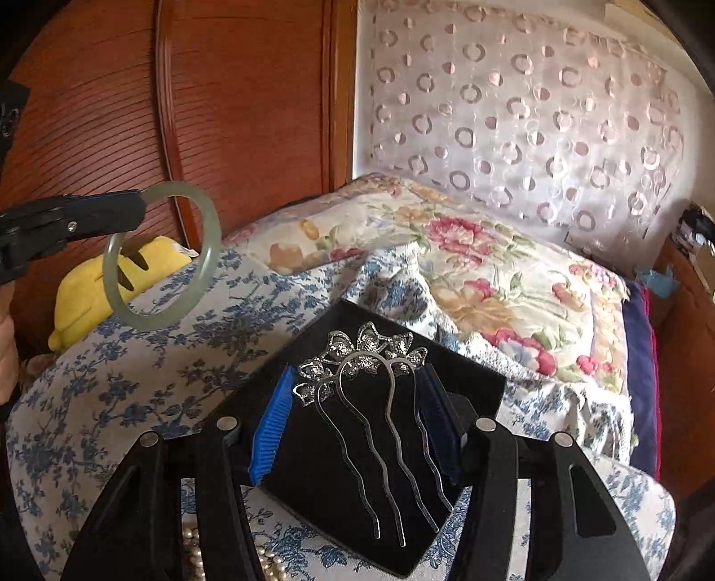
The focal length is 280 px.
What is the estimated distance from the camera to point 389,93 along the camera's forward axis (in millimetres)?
1653

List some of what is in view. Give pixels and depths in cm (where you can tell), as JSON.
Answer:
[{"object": "wooden wardrobe", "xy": [110, 111]}, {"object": "blue-flowered sheet", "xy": [132, 380], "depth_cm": 18.6}, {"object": "yellow plush toy", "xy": [97, 286]}, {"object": "black velvet card", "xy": [312, 469], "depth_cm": 14.0}, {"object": "silver hair comb", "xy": [368, 362], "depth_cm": 12.7}]

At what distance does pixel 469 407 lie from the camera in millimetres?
83

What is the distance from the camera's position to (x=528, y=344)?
0.566 m

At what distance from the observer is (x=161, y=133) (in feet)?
1.837

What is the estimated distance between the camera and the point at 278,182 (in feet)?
3.364

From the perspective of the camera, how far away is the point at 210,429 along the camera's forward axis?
0.067 meters

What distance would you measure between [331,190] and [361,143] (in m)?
1.012

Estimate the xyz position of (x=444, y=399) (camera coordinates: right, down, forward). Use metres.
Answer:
(0.030, 0.037, 0.087)

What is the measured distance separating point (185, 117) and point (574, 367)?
1.258 metres

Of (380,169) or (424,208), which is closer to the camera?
(424,208)

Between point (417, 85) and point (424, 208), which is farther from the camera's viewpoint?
point (417, 85)

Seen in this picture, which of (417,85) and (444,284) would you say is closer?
(444,284)

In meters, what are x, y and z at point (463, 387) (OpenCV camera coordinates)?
(0.065, 0.059, 0.154)

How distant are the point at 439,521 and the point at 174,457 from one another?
11.2cm

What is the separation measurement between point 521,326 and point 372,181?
3.061 feet

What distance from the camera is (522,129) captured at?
4.219 feet

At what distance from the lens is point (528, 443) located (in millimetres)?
66
